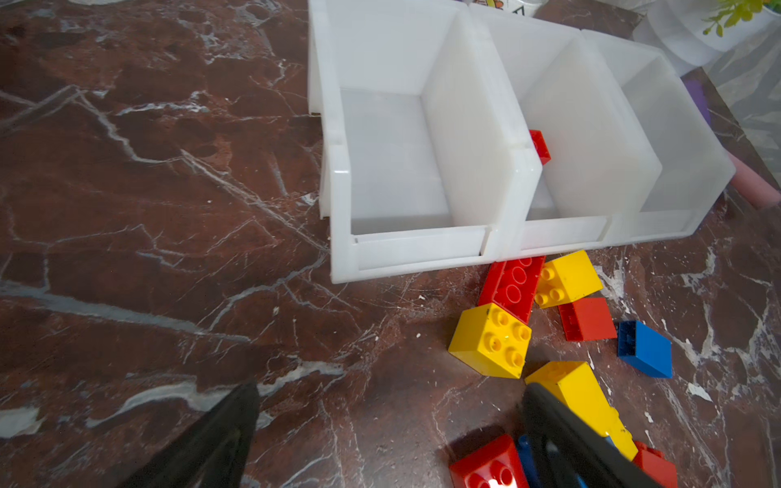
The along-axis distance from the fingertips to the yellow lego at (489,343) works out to 5.8 cm.
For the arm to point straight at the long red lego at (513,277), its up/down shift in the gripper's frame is 2.8 cm down.
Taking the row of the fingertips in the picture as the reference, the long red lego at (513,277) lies above it.
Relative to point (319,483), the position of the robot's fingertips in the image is higher.
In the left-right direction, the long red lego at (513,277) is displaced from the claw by 9.6 cm right.
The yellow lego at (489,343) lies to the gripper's right.
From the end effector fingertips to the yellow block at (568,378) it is 15.2 cm.
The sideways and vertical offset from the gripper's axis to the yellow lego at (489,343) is 6.0 cm right and 3.6 cm down.
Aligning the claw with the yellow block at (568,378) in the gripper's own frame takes 12.0 cm right and 7.0 cm down.
